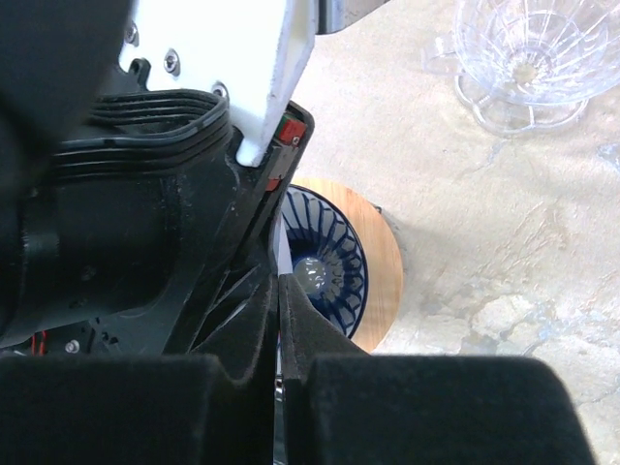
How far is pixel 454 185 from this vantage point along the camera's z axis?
1.098 ft

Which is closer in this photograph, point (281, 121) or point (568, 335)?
point (281, 121)

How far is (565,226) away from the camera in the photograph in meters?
0.312

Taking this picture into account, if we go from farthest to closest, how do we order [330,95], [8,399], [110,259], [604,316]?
[330,95] > [604,316] > [110,259] > [8,399]

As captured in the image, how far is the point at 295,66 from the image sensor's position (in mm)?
88

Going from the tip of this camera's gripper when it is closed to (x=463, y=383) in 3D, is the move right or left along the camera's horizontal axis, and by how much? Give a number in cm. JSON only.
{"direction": "right", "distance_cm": 2.3}

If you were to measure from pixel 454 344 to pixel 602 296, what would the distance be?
0.341 feet

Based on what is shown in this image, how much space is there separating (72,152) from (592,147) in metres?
0.342

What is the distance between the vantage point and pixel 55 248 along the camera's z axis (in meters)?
0.081

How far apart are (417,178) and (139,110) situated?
0.908 ft

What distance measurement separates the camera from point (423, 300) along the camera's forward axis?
13.20 inches

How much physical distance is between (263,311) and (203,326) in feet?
0.094

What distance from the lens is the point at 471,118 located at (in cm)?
33.5

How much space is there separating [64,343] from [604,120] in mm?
516

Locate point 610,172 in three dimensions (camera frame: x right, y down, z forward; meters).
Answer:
(0.210, -0.042, 0.307)

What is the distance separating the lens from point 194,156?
0.091m

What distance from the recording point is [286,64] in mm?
86

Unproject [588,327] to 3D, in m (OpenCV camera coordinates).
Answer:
(0.194, 0.067, 0.304)

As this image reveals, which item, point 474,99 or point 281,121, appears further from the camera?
point 474,99

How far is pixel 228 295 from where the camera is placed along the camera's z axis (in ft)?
0.416

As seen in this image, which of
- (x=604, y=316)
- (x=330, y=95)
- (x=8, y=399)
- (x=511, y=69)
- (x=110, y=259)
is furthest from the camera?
(x=330, y=95)

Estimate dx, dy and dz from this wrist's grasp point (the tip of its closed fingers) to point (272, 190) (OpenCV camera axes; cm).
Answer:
(0.2, -2.9, -3.9)

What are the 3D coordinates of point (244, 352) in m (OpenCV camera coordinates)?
(-0.013, 0.023, 0.079)

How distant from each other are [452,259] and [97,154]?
297mm

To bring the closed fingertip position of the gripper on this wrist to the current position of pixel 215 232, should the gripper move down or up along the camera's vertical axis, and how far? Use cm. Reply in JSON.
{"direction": "up", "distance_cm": 1.8}

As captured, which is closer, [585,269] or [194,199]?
[194,199]

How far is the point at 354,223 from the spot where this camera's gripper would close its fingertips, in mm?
107
